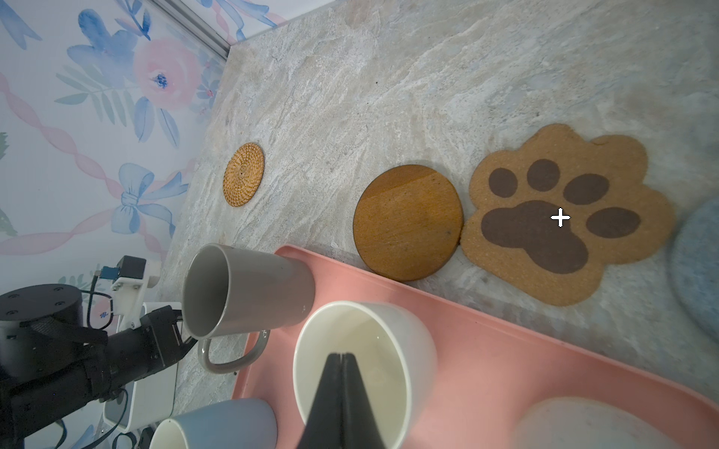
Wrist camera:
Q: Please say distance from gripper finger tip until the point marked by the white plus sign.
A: about 19.2 centimetres
